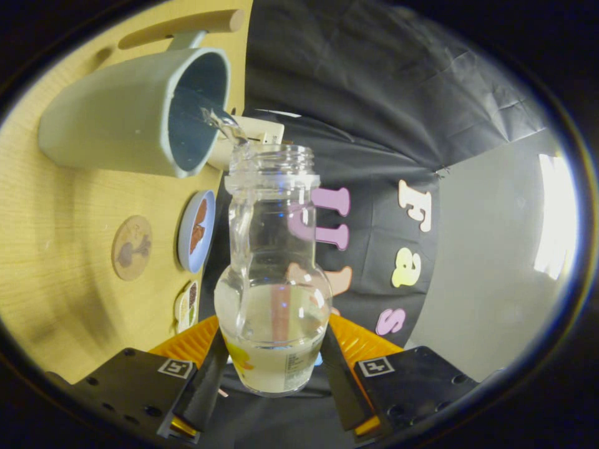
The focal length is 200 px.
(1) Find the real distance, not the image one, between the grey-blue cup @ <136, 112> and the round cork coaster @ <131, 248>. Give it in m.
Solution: ~0.256 m
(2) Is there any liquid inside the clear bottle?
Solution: Yes, there is.
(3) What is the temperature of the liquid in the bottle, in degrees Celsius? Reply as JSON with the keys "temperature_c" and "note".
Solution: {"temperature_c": null, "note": "The photo can't show how warm or cold the liquid is."}
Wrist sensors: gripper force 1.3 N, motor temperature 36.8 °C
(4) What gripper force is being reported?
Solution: 1.3 N
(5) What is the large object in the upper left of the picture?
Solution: A grey-blue pitcher or mug
